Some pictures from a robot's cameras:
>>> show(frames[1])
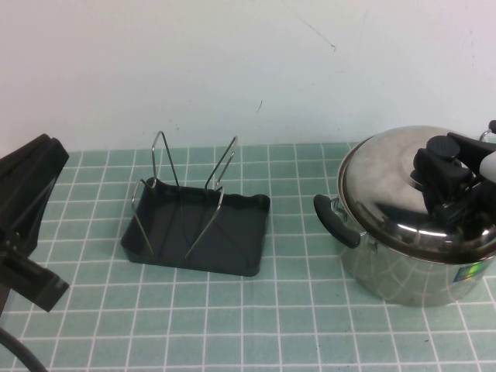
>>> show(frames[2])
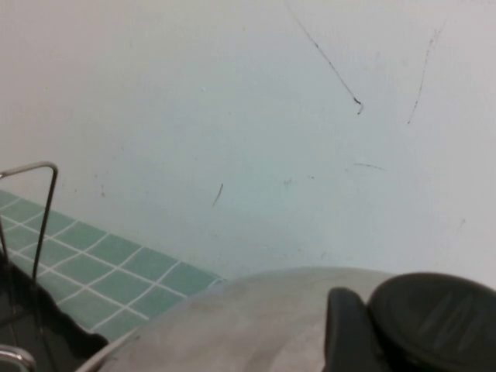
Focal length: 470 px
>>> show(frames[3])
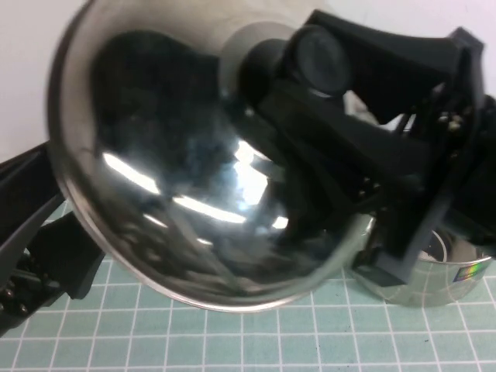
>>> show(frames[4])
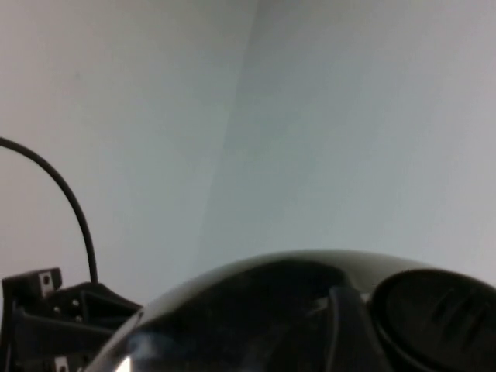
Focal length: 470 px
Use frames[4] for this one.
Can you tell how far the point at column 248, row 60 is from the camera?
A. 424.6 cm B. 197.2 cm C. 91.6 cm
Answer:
C.
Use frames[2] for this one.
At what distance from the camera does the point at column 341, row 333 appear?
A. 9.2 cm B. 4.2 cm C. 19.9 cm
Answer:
A.
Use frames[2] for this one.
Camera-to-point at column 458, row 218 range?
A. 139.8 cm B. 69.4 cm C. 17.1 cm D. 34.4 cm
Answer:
D.
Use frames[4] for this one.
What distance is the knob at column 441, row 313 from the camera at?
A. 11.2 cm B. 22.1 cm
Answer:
A.
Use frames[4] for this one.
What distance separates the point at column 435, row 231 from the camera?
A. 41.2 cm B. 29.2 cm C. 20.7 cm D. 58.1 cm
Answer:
D.
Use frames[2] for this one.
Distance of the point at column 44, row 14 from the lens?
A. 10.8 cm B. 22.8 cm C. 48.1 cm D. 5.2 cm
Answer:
C.
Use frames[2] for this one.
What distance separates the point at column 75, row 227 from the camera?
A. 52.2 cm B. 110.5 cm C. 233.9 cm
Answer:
A.
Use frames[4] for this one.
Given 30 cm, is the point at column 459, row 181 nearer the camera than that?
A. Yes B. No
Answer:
B.
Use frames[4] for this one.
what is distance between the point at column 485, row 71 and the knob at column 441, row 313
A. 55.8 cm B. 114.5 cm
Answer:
A.
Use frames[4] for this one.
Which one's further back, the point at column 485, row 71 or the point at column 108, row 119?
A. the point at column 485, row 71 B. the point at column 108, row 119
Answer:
B.
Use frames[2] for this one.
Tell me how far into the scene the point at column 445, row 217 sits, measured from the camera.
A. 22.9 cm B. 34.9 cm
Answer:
B.
